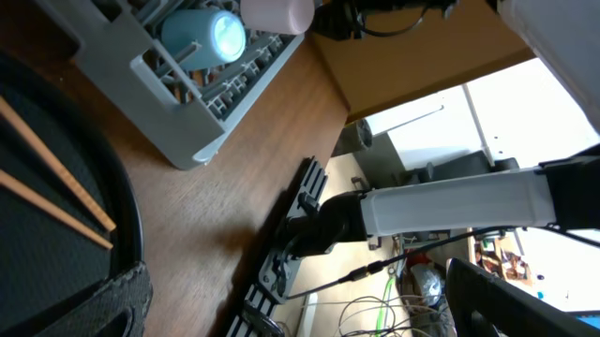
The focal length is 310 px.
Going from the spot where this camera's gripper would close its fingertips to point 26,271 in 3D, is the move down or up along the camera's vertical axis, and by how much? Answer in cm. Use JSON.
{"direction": "down", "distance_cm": 4.9}

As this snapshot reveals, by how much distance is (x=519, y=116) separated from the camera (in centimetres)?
259.3

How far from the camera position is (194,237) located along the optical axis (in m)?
0.378

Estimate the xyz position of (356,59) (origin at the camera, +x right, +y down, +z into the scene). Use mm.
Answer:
(151, -298, 823)

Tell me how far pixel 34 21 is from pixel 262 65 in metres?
0.330

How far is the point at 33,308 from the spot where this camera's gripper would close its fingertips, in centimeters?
27.1

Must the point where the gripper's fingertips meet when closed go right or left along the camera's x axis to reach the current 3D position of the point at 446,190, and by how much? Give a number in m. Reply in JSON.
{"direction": "right", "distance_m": 0.171}

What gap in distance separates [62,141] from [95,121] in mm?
43

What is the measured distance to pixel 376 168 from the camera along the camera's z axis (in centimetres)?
335.2

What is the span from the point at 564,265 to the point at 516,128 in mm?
1259

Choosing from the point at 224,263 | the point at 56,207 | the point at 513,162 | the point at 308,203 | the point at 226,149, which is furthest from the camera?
the point at 513,162

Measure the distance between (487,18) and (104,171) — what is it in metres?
0.794

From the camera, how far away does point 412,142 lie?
10.219ft

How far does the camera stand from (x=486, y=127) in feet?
9.014

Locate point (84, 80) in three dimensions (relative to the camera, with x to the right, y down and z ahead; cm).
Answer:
(-23.1, -9.6, 32.2)

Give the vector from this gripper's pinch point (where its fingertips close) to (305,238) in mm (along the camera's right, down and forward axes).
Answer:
(7, 69, 358)

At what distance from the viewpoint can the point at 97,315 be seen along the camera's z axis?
0.233 ft

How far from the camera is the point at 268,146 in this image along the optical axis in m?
0.548

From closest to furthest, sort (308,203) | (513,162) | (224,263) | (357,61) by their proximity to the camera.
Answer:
1. (224,263)
2. (308,203)
3. (357,61)
4. (513,162)

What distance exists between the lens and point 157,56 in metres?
0.330

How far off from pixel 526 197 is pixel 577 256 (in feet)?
10.381

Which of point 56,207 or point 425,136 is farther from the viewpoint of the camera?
point 425,136

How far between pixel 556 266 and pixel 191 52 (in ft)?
11.328

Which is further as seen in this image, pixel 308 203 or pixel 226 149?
pixel 308 203

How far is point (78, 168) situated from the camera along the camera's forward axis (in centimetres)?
29.0

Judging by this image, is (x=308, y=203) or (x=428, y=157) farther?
(x=428, y=157)

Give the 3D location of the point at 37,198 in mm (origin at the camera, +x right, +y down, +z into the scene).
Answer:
(-226, 25, 258)
